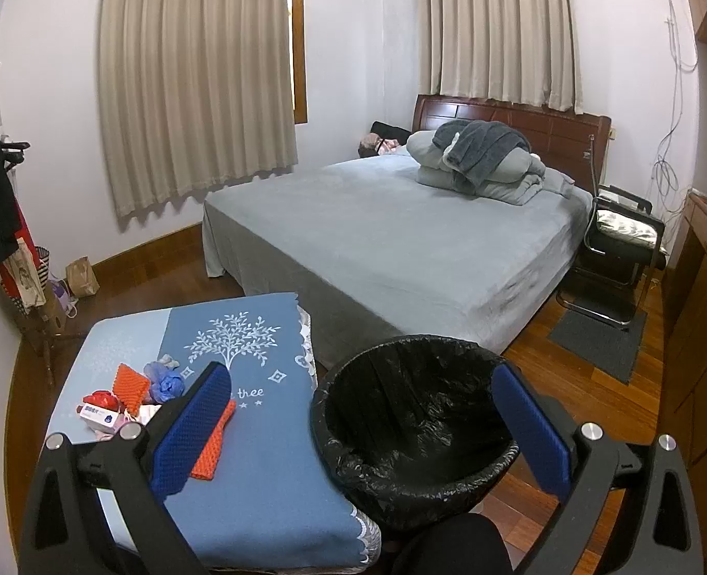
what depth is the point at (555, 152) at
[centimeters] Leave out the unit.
185.2
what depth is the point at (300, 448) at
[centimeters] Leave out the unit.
42.5
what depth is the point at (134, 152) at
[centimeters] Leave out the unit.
163.5
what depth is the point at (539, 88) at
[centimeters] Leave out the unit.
170.2
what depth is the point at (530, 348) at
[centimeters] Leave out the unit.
122.4
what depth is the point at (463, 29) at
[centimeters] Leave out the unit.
189.7
